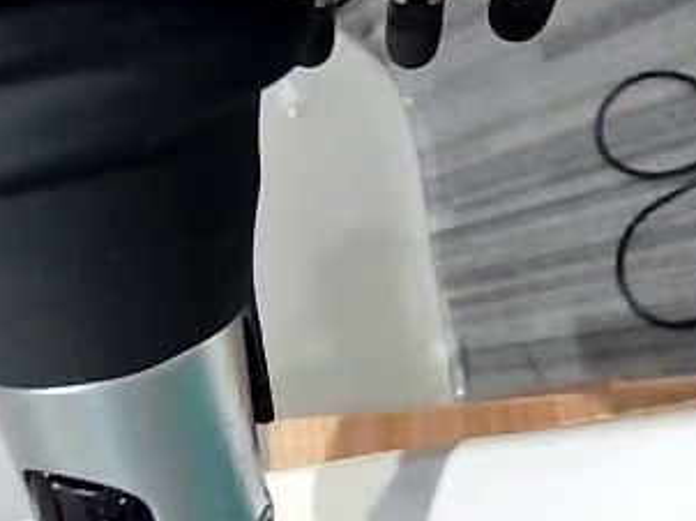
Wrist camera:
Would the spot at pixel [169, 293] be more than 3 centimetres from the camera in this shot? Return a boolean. True
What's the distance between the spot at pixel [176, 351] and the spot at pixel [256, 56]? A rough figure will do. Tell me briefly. approx 3 centimetres
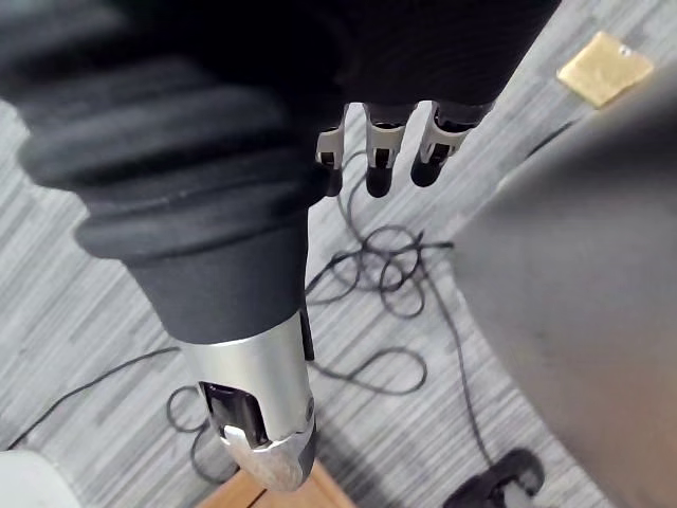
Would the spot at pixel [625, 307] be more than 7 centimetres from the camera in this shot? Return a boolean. True
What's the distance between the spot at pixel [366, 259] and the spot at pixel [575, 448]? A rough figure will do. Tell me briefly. approx 42 centimetres
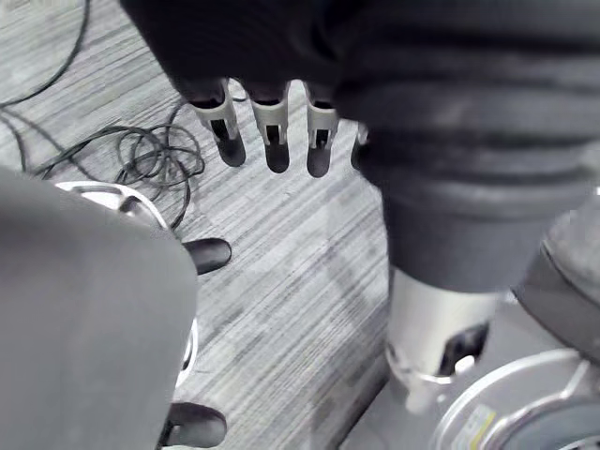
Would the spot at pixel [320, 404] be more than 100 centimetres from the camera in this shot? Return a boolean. False
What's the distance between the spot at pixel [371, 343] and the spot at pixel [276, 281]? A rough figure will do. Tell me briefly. approx 25 centimetres
